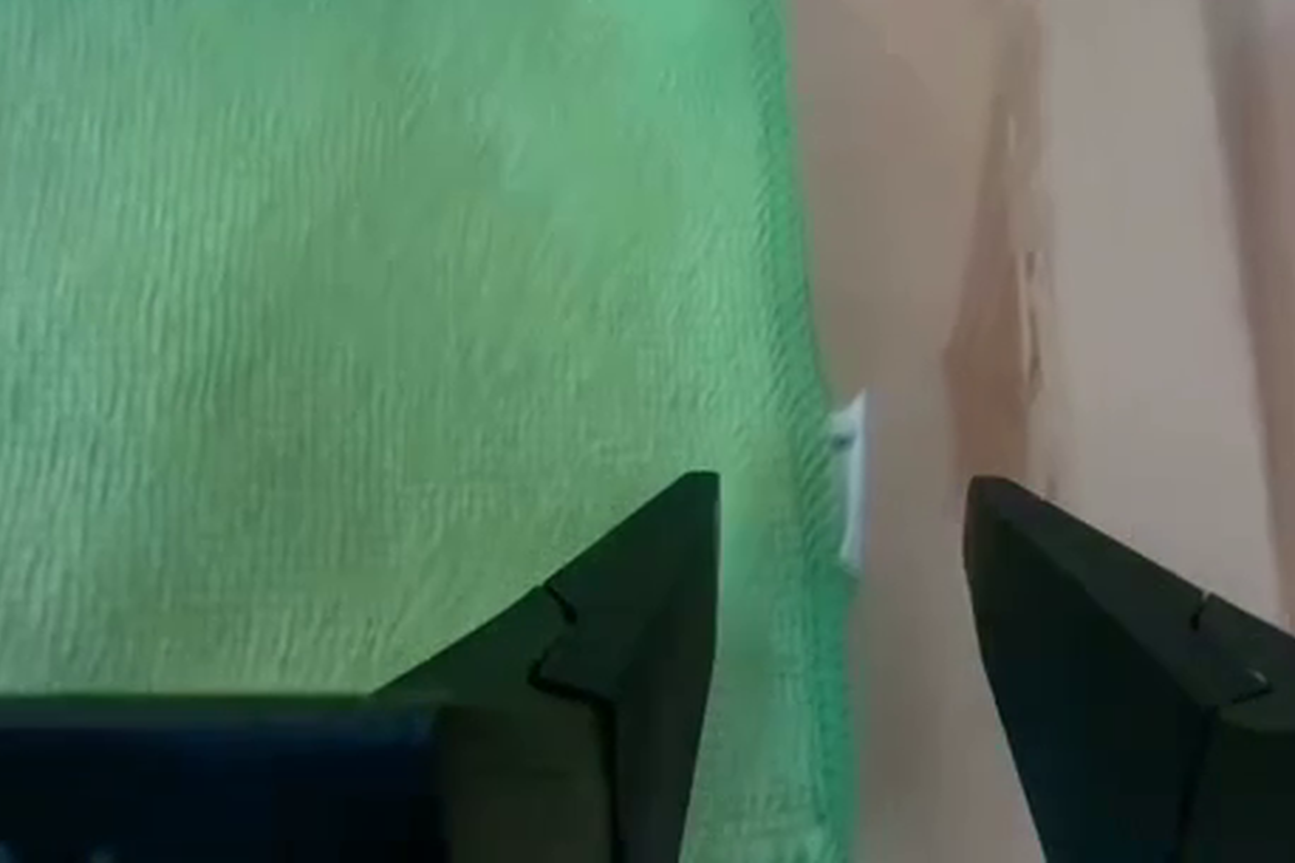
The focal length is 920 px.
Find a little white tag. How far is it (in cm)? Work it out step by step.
Pixel: (852, 468)
Opposite edges: (848, 403), (848, 572)
Span in pixels = 572 − 403 = 169 px
Real span ≈ 2.1 cm
Depth = focal length × real span / span in pixels = 920 × 2.1 / 169 = 11.4 cm
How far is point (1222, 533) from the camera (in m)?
0.127
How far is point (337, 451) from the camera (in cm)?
10.0
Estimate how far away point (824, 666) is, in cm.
10.8
